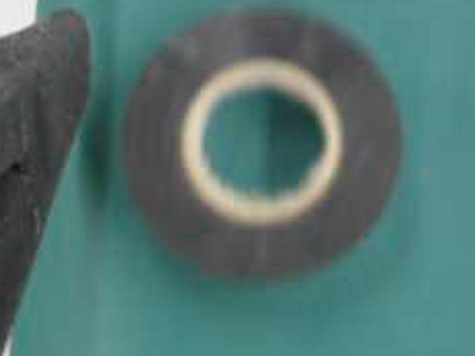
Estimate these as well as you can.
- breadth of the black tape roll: 7 cm
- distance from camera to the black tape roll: 31 cm
